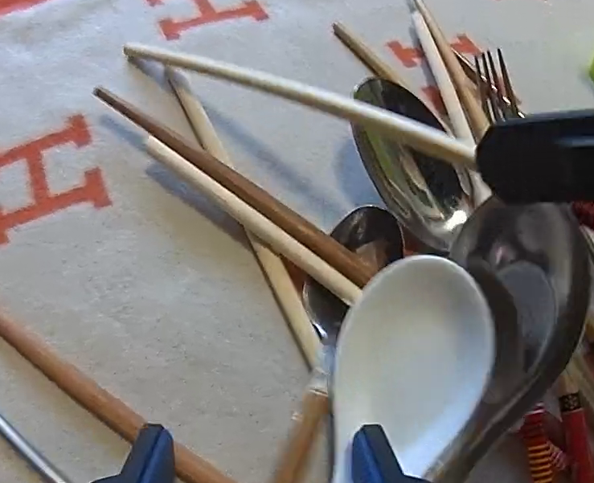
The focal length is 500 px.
### how much farther is the surface at [294, 251] compared to the white ceramic spoon at [406, 376]
approximately 2.9 cm

### how much farther is the surface at [32, 326] compared to the surface at [543, 307]
approximately 2.7 cm

### What's the distance between the surface at [538, 411] and the white ceramic spoon at [406, 376]?
approximately 5.1 cm

### The surface at [365, 390]: less than 30 cm from camera?
yes

### If I drew a straight line from the surface at [32, 326] to the surface at [9, 311], how long would it be?
approximately 1.0 cm

### What depth does the camera see the surface at [95, 416] at?
approximately 12.8 cm

